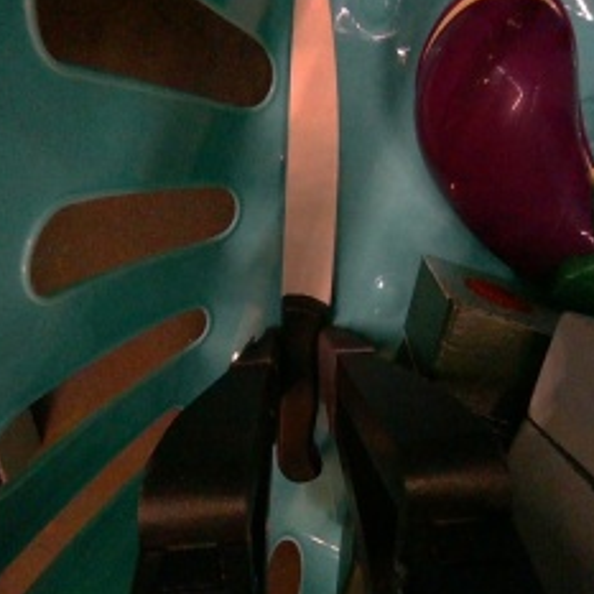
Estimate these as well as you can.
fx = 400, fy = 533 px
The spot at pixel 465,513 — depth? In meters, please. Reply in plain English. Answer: The depth is 0.072 metres.
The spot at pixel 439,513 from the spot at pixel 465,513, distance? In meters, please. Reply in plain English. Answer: Approximately 0.005 metres.
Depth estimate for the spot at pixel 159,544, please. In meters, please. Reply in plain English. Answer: About 0.069 metres.
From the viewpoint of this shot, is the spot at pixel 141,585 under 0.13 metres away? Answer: yep
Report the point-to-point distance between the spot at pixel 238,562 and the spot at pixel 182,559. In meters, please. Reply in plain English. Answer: Around 0.010 metres.
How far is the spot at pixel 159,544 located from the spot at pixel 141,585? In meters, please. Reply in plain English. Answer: I get 0.005 metres.
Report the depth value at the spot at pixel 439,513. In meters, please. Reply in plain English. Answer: Approximately 0.072 metres.
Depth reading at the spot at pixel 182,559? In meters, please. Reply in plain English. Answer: Looks like 0.068 metres.
